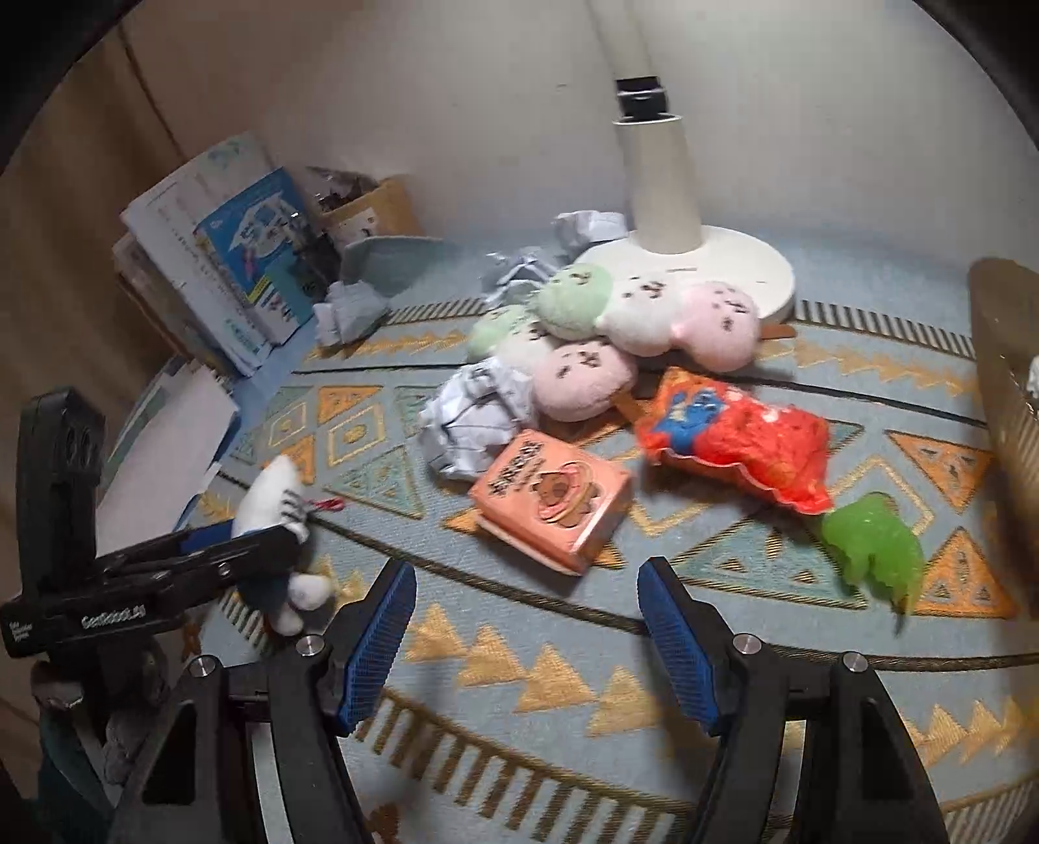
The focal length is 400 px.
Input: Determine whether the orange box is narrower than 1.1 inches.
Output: nope
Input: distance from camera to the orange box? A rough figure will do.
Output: roughly 6 inches
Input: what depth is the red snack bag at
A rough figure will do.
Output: roughly 5 inches
